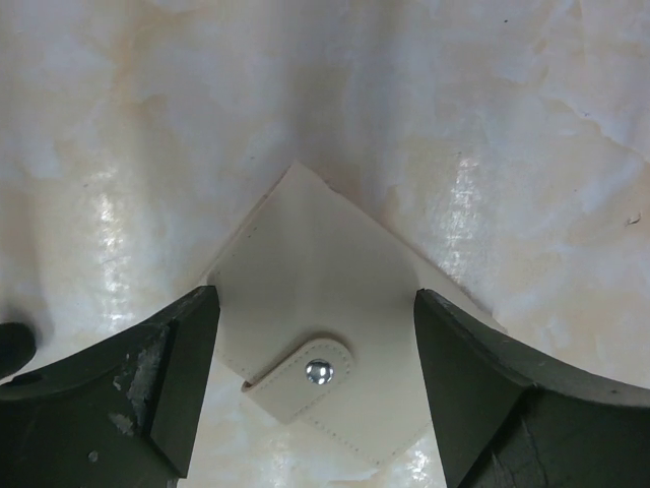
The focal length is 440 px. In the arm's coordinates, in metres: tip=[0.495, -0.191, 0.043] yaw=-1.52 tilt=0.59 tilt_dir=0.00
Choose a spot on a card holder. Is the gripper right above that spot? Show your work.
Card holder: pixel (323, 294)
Spot straight below the gripper: (312, 297)
Gap right in the picture: about 0.003 m
Gap up in the picture: about 0.001 m
Picture right, in the arm's axes = (cos(yaw), sin(yaw)) = (cos(-1.52), sin(-1.52)) = (0.051, -0.999)
Picture up, in the arm's axes = (-sin(yaw), cos(yaw)) = (0.999, 0.051)
Move = gap right * picture right + gap up * picture up = 0.003 * (0.051, -0.999) + 0.001 * (0.999, 0.051) = (0.001, -0.003) m
Target = tip + move = (0.495, -0.191) + (0.001, -0.003) = (0.496, -0.194) m
Length of the move = sqrt(0.001^2 + (-0.003)^2) = 0.003 m
Lined up (within 0.02 m)? 0.003 < 0.02, so yes
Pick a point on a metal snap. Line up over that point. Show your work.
Metal snap: pixel (315, 372)
Spot straight below the gripper: (312, 297)
Gap right in the picture: about 0.001 m
Gap up in the picture: about -0.028 m
Picture right, in the arm's axes = (cos(yaw), sin(yaw)) = (cos(-1.52), sin(-1.52)) = (0.051, -0.999)
Picture up, in the arm's axes = (-sin(yaw), cos(yaw)) = (0.999, 0.051)
Move = gap right * picture right + gap up * picture up = 0.001 * (0.051, -0.999) + (-0.028) * (0.999, 0.051) = (-0.028, -0.002) m
Target = tip + move = (0.495, -0.191) + (-0.028, -0.002) = (0.467, -0.193) m
Length of the move = sqrt((-0.028)^2 + (-0.002)^2) = 0.028 m
Lined up before moving (within 0.02 m)? 0.028 >= 0.02, so no
